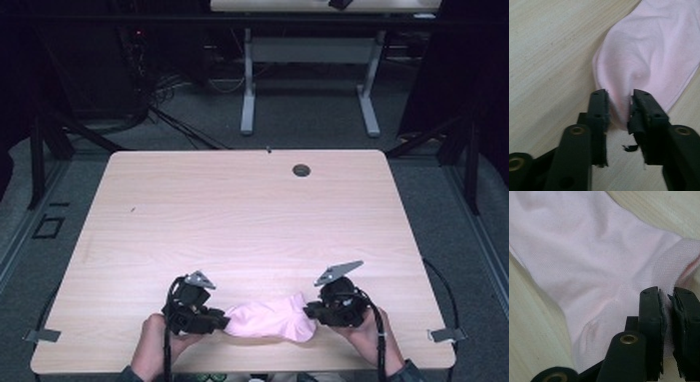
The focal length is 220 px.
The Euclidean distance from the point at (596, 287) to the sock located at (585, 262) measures 18mm.
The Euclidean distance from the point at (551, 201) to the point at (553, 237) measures 29mm.
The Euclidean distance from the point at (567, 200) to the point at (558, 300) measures 70mm.
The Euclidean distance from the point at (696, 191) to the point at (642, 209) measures 40mm.
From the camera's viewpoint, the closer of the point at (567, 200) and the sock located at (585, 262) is the sock located at (585, 262).
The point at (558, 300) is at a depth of 129mm.
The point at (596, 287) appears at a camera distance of 119mm.
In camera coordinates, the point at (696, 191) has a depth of 146mm.
